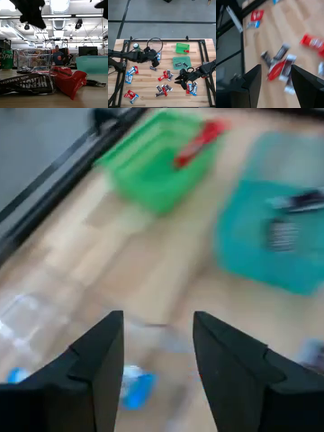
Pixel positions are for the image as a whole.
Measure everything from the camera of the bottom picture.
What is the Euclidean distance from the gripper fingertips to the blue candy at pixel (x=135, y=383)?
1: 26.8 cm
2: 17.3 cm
2
